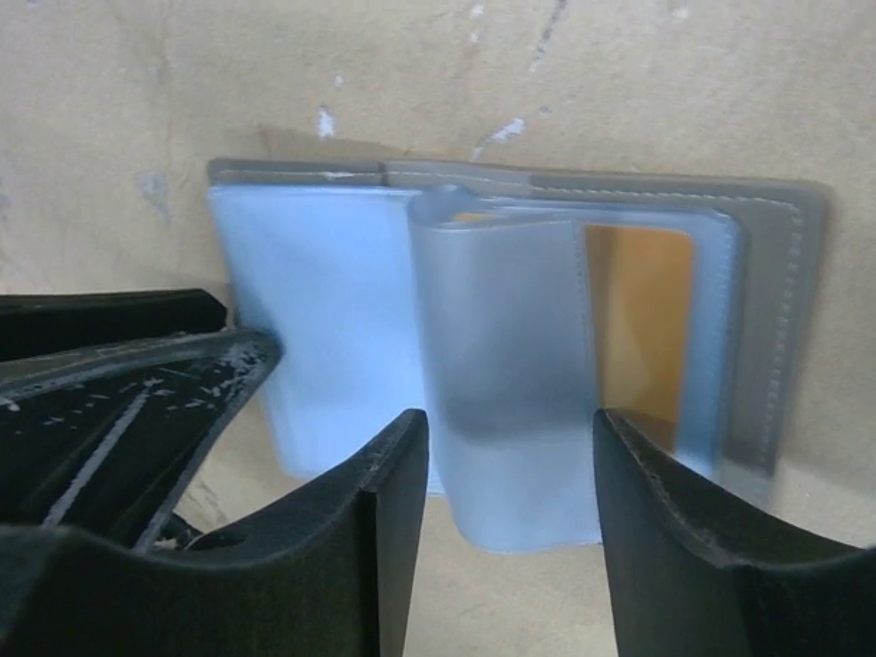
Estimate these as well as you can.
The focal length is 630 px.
depth to the gold-yellow credit card at (635, 303): 140 millimetres
the gold-yellow credit card at (635, 303) width, estimated: 21 millimetres
